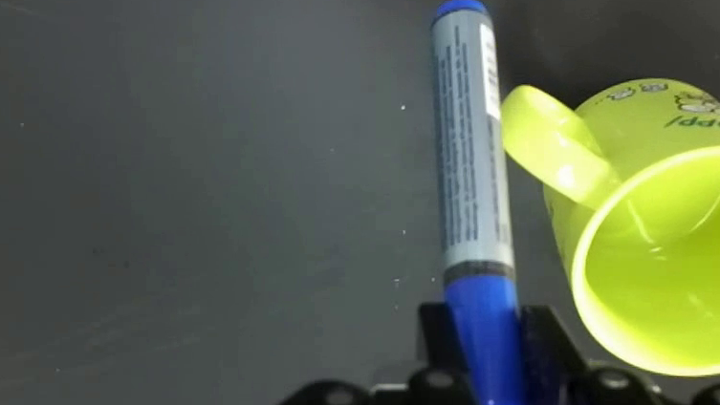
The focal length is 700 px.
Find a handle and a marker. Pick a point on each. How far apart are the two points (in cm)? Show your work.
Handle: pixel (549, 140), depth ~ 23.5 cm
Marker: pixel (481, 293), depth ~ 16.9 cm
Difference in the image plane ~ 6.0 cm
Depth difference = 23.5 - 16.9 = 6.6 cm
Distance = sqrt(difference in the image plane**2 + depth difference**2) = sqrt(6.0**2 + 6.6**2) = 8.9 cm
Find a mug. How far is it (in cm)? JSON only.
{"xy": [698, 219], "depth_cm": 30.8}
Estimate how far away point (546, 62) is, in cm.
29.8
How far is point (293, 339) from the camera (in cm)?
38.1
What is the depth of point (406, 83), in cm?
30.9
